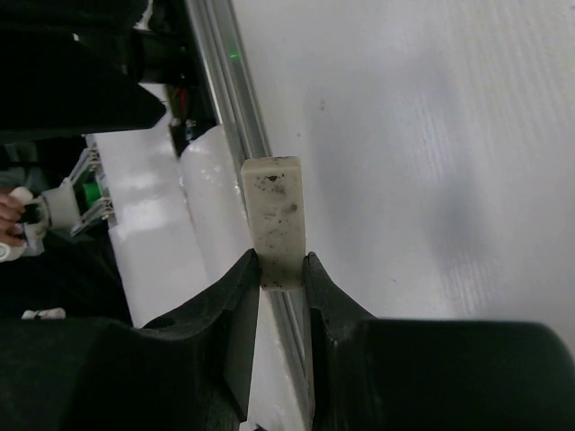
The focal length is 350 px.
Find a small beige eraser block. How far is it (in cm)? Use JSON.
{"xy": [272, 179], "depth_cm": 12.2}
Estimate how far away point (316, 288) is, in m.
0.101
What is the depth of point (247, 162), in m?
0.125
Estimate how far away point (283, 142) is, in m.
0.359
